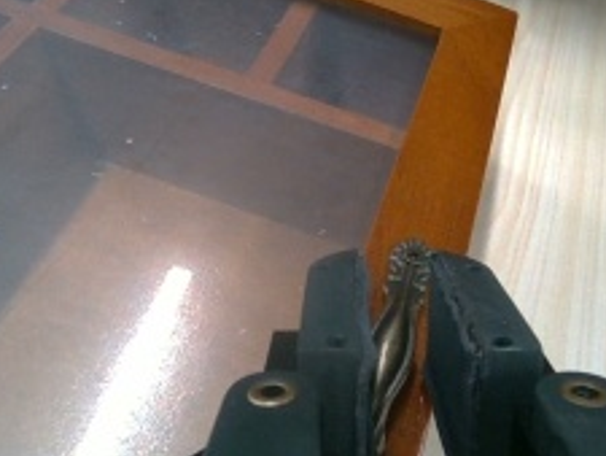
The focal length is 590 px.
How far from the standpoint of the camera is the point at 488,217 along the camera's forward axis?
219 mm

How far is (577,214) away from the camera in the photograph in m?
0.23

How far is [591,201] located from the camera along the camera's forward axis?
0.23 m

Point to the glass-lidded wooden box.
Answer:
(456, 117)

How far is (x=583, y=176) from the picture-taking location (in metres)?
0.24

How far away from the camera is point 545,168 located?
23.9 centimetres
